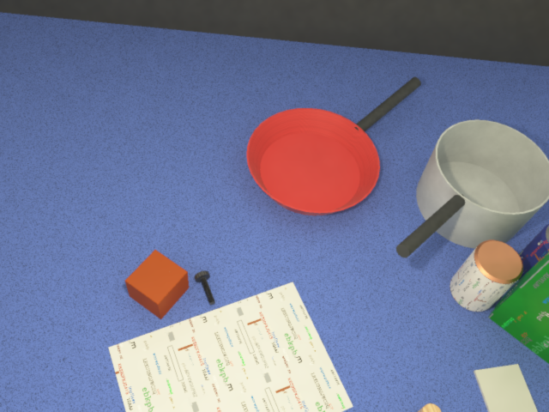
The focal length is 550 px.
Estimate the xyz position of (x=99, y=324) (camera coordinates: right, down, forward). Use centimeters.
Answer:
(-26.0, 17.6, 81.5)

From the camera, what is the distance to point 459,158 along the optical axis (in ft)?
3.437

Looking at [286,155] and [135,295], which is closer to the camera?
[135,295]

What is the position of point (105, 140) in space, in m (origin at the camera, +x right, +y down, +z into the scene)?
(-0.313, -0.121, 1.011)

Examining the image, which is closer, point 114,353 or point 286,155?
point 114,353

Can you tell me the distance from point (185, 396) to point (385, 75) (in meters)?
0.778

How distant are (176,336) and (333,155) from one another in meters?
0.446

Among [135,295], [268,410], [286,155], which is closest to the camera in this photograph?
[268,410]

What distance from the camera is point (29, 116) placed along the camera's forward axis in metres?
1.027

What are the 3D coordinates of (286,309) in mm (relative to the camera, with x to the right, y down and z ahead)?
(18, 162, 856)

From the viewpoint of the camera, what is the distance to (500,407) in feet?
2.610

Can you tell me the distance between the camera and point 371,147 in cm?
100.6

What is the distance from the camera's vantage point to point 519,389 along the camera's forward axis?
0.813m

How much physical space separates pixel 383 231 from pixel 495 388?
30.2 cm

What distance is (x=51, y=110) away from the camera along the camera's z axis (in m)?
1.040

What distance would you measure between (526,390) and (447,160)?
0.432m

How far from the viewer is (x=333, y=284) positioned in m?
0.888

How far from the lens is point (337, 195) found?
3.231 feet

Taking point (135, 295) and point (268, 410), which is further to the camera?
point (135, 295)

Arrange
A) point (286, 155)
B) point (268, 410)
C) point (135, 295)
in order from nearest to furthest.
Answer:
1. point (268, 410)
2. point (135, 295)
3. point (286, 155)

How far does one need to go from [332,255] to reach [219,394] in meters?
0.292

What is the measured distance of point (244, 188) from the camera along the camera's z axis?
38.56 inches

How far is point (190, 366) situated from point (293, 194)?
350 millimetres
